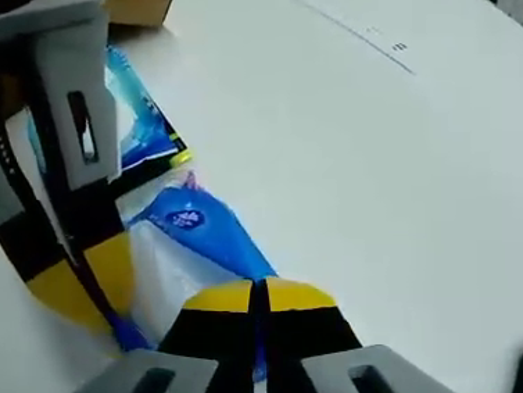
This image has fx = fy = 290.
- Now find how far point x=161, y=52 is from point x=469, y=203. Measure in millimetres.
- Somewhere around 354 mm.
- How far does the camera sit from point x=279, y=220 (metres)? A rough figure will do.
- Point x=279, y=220 sits about 0.20 m away.
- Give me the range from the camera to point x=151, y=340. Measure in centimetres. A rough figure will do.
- Roughly 12 cm.
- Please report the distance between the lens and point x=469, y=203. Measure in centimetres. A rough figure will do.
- Roughly 21 cm.
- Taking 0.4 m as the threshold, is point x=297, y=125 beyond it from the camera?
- Nope
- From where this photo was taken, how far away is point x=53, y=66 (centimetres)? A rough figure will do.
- I'd estimate 8 cm.
